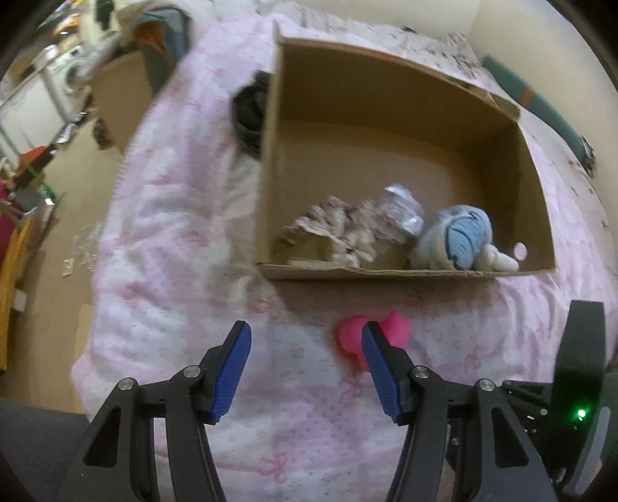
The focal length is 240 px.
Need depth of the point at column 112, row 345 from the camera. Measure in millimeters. 146 mm
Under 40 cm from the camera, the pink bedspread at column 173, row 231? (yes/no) yes
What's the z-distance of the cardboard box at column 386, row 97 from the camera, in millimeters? 185 mm
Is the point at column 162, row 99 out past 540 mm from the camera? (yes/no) no
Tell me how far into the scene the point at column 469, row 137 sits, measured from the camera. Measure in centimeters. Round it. 22 cm
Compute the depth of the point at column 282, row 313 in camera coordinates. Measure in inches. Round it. 7 in
